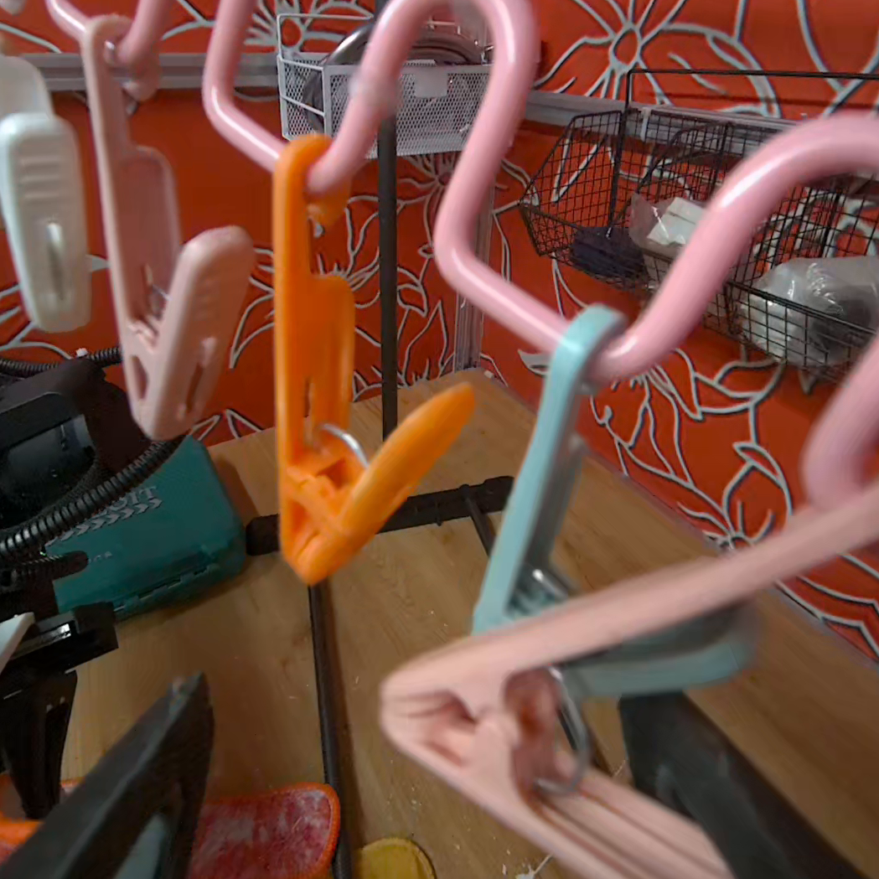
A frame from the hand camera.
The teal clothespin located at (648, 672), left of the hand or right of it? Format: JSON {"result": "right"}
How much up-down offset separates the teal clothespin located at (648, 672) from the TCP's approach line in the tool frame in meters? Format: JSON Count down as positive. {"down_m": -0.018}
